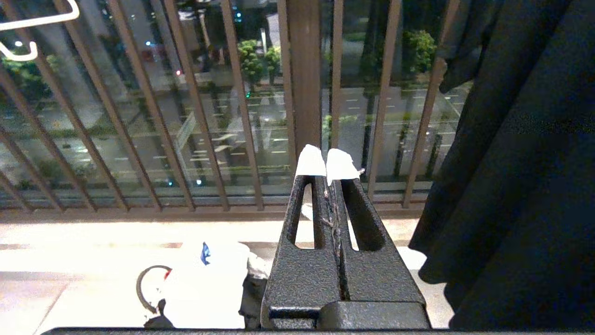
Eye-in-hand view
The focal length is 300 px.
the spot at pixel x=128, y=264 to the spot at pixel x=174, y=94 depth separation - 38.8 cm.
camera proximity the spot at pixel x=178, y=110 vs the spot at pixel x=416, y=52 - The spot at pixel x=416, y=52.
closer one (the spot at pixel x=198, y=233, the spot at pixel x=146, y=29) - The spot at pixel x=146, y=29.
